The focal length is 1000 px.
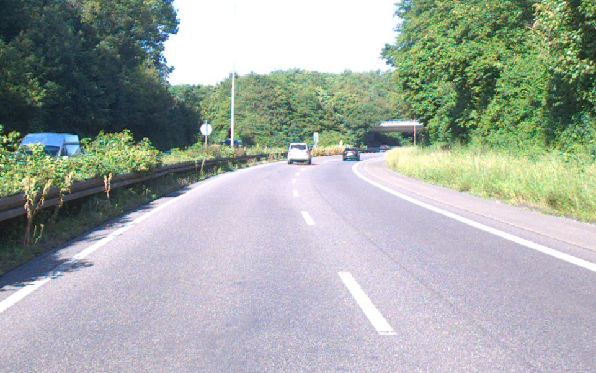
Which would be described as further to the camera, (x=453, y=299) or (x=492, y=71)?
(x=492, y=71)

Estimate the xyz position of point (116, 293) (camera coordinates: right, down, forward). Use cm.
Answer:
(-190, 106, 1051)

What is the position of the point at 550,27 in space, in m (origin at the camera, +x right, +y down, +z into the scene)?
(8.53, -5.12, 33.75)

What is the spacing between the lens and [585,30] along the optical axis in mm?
34411

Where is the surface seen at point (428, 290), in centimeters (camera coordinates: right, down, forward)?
(145, 109, 1121)

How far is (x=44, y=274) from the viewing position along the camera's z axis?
11.8 metres

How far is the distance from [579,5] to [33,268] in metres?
26.2

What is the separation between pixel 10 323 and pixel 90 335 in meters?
0.85

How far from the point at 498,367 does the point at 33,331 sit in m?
3.79

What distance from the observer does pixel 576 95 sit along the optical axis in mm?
37075

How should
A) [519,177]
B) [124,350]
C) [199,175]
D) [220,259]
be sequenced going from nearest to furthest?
1. [124,350]
2. [220,259]
3. [519,177]
4. [199,175]

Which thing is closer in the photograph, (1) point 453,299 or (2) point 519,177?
(1) point 453,299

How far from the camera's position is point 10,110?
73.7m

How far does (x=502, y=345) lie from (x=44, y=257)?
770 centimetres

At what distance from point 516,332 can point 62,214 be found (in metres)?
12.4

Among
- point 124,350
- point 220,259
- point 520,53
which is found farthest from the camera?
point 520,53

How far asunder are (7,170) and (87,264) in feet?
12.3

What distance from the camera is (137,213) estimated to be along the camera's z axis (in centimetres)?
2254

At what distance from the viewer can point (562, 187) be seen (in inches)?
1032

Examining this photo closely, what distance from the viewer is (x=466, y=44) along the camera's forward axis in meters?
56.5

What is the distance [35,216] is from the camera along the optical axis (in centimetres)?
1443

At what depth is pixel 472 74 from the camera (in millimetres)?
53304

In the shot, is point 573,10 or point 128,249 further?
point 573,10
